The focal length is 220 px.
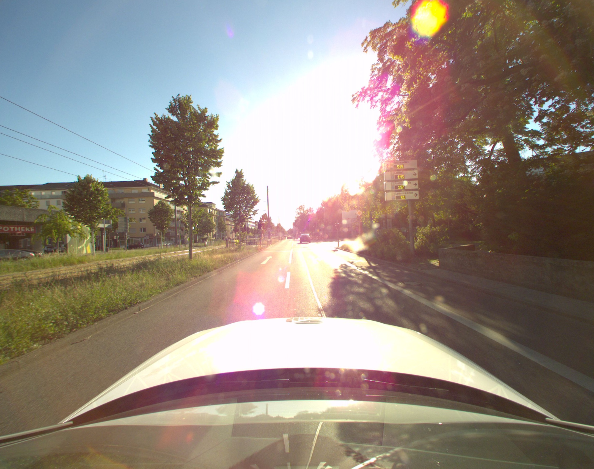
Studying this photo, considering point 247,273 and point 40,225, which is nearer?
point 247,273

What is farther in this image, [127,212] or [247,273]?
[127,212]

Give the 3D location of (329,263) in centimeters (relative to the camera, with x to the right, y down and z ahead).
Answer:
(151, 161, 1183)

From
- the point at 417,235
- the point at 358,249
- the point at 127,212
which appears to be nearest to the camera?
the point at 417,235

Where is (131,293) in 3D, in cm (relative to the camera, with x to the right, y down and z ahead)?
(-380, 134, 497)

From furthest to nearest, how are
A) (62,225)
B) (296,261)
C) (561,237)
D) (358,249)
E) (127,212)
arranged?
(127,212), (62,225), (358,249), (296,261), (561,237)

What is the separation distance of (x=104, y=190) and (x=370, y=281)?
79.0 feet

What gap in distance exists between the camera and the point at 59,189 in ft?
205

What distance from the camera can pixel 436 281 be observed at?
23.0ft

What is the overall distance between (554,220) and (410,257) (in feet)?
18.3

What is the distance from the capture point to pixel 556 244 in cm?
561

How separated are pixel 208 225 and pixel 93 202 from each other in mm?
27557

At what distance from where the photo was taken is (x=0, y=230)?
28.0m

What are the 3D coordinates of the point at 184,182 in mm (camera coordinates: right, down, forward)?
(-5352, -2284, 10160)

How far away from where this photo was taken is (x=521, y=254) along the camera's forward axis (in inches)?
253

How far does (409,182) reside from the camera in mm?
12198

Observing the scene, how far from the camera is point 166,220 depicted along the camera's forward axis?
29.3 meters

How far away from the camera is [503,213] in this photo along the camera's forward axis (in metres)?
7.17

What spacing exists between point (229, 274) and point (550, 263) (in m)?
9.38

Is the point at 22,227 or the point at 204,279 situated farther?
the point at 22,227

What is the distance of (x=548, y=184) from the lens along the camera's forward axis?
6267 mm

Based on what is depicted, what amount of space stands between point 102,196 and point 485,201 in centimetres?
2656

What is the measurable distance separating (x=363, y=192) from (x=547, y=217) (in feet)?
63.7
